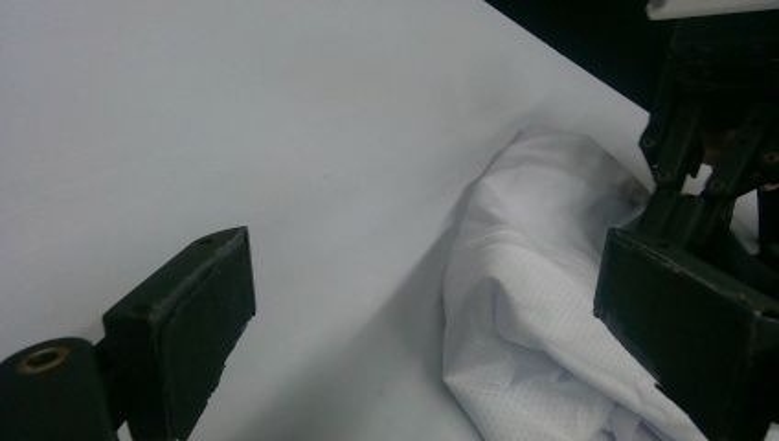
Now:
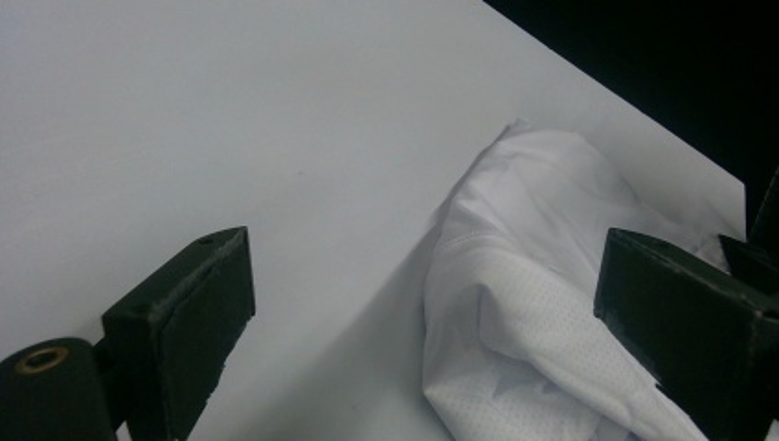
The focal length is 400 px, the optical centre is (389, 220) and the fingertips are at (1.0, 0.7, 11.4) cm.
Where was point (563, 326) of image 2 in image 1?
[571, 317]
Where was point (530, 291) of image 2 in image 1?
[540, 284]
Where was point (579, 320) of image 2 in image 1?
[586, 312]
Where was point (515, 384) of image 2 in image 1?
[531, 374]
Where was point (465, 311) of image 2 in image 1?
[481, 303]
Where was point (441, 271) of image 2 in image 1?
[458, 266]
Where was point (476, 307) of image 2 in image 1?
[491, 300]
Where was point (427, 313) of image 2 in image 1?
[446, 306]
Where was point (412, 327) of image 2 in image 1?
[432, 319]
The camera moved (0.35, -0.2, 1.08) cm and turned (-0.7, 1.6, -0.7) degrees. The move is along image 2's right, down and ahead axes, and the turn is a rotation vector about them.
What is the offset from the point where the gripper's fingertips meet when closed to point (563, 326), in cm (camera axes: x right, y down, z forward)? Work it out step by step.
Match in image 1: (571, 317)
Lens distortion: small
With the camera's turn undone = (571, 317) rotated by (0.7, -1.6, 0.7) degrees = (556, 313)
Disparity in y = 313 - 326 = -13 px
Pixels from centre = 313 - 220 = 93 px
Depth = (focal length * move down - pixels from centre * move ahead) / disparity = (400 * (-0.2) - 93 * 1.08) / (-13) = (-80 - 100.44) / (-13) = -180.44 / (-13) = 13.9 cm
Right of the camera = (x - centre x) * depth / focal length = (563 - 389) * 13.9 / 400 = 6.0 cm
Down from the camera = (y - centre y) * depth / focal length = (326 - 220) * 13.9 / 400 = 3.7 cm
Offset = (right, down, depth) - fingertips = (6.0, 3.7, 13.9) - (1.0, 0.7, 11.4) = (5.0, 3.0, 2.5) cm
Is that point where the fingertips would close? no
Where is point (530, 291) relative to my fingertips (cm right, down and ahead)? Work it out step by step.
Match in image 1: (540, 284)
Lens distortion: small
With the camera's turn undone = (540, 284) rotated by (0.7, -1.6, 0.7) degrees = (526, 280)
Disparity in y = 280 - 291 = -11 px
Pixels from centre = 280 - 220 = 60 px
Depth = (focal length * move down - pixels from centre * move ahead) / disparity = (400 * (-0.2) - 60 * 1.08) / (-11) = (-80 - 64.8) / (-11) = -144.8 / (-11) = 13.2 cm
Right of the camera = (x - centre x) * depth / focal length = (530 - 389) * 13.2 / 400 = 4.7 cm
Down from the camera = (y - centre y) * depth / focal length = (291 - 220) * 13.2 / 400 = 2.3 cm
Offset = (right, down, depth) - fingertips = (4.7, 2.3, 13.2) - (1.0, 0.7, 11.4) = (3.7, 1.6, 1.8) cm
Is that point where the fingertips would close? no
